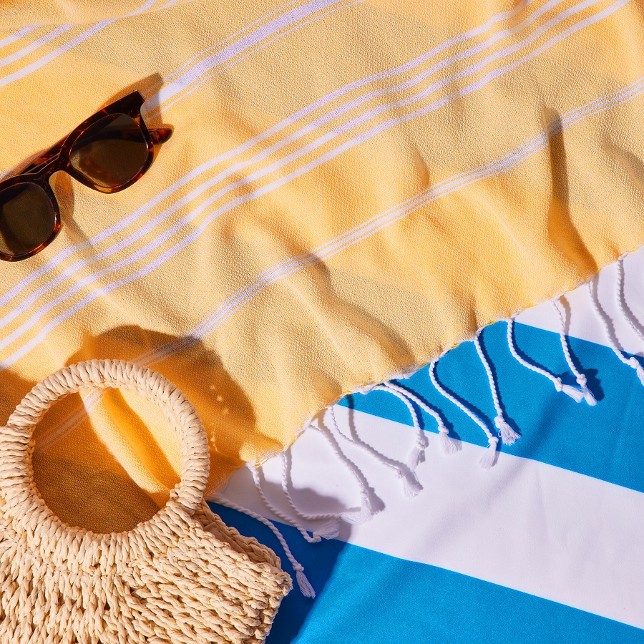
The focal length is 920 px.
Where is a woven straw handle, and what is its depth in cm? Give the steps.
Position in the image: (137, 384)
Edges: (36, 386), (207, 444)
Size in the image = sqrt((207 - 36)^2 + (444 - 386)^2) = 181 px
Actual size ≈ 11.8 cm
Distance from the camera = focal length * actual size / size in the image = 920 * 11.8 / 181 = 60.0 cm
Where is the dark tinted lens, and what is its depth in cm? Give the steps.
Position in the image: (110, 151)
Edges: (77, 170), (142, 132)
Size in the image = sqrt((142 - 77)^2 + (170 - 132)^2) = 75 px
Actual size ≈ 5.1 cm
Distance from the camera = focal length * actual size / size in the image = 920 * 5.1 / 75 = 62.6 cm
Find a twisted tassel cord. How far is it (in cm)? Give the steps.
Position in the image: (494, 388)
Edges: (476, 332), (509, 444)
Size in the image = sqrt((509 - 476)^2 + (444 - 332)^2) = 117 px
Actual size ≈ 8.1 cm
Distance from the camera = focal length * actual size / size in the image = 920 * 8.1 / 117 = 63.7 cm
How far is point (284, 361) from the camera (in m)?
0.628
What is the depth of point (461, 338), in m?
0.634
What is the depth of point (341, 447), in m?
0.643
